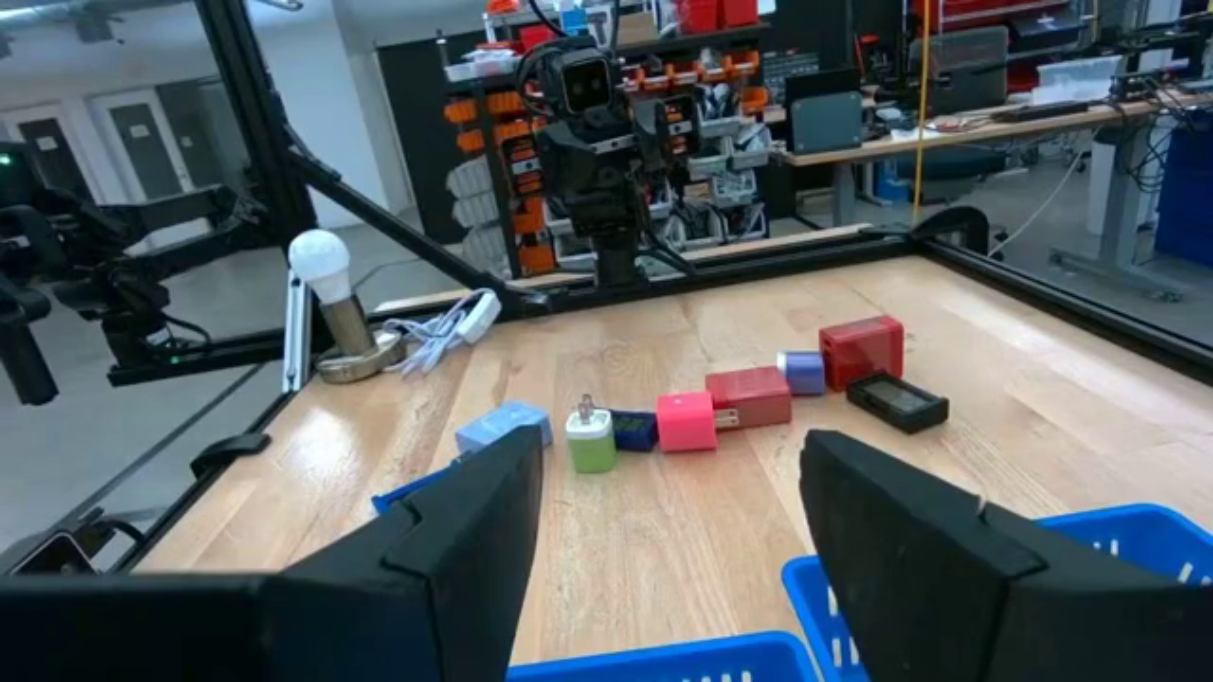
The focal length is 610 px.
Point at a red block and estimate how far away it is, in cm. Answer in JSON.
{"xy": [861, 343], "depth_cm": 45.3}
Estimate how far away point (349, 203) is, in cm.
68.6
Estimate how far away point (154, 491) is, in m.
2.223
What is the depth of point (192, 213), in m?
0.701
